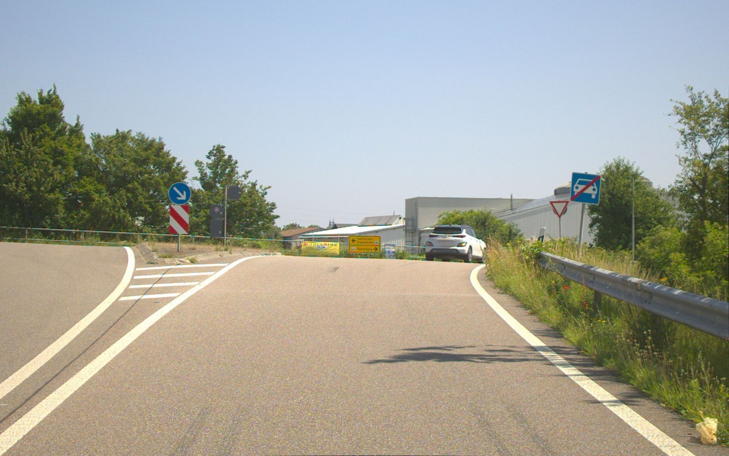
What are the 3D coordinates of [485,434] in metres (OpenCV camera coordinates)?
(0.82, 1.39, 8.64)

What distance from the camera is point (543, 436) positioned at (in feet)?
28.1

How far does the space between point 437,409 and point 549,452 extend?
1.78 meters

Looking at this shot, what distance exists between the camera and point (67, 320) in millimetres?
16498

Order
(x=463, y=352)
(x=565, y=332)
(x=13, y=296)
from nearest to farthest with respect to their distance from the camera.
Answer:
(x=463, y=352), (x=565, y=332), (x=13, y=296)

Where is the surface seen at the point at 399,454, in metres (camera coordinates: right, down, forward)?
(0.23, 1.39, 7.92)

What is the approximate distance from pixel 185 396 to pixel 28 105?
220ft

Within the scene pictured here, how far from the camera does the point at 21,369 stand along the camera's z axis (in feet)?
38.3

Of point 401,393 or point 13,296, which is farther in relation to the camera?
point 13,296

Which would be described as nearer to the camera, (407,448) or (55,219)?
(407,448)

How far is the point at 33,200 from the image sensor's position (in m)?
73.1

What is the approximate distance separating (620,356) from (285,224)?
223ft

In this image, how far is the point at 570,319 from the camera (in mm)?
16125

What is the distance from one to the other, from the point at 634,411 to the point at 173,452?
142 inches

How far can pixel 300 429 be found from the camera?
28.9ft

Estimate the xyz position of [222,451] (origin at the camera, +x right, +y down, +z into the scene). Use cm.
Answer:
(-86, 140, 804)

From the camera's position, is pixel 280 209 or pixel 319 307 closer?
pixel 319 307

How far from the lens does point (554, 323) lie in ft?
54.1

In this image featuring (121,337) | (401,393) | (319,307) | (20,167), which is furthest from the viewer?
(20,167)

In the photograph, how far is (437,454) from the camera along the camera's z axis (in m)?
7.92

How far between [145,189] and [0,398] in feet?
214

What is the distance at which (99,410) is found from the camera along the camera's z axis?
9.48 m

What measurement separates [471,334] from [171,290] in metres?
8.54
